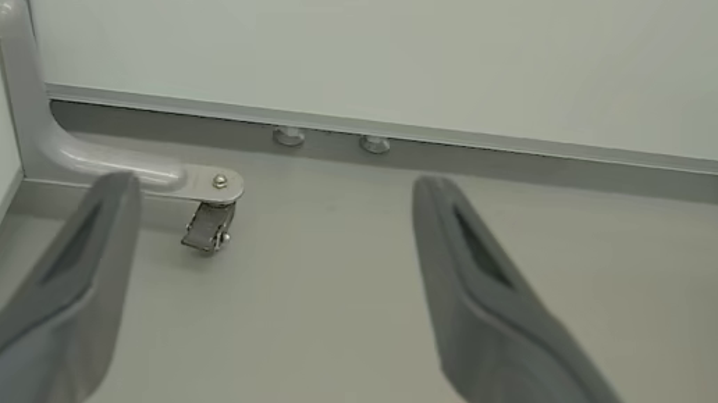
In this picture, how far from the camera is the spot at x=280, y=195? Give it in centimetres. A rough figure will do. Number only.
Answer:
75
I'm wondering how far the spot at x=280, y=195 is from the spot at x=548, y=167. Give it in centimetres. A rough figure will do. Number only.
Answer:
34
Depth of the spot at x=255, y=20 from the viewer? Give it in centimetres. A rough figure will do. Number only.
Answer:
65
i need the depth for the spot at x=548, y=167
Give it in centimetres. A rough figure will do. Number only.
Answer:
87
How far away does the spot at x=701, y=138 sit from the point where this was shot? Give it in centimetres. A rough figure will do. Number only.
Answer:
79
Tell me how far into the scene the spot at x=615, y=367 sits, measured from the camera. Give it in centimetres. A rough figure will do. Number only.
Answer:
67
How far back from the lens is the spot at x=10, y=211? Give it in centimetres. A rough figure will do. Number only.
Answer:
65
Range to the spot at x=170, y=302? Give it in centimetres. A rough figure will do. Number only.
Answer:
62
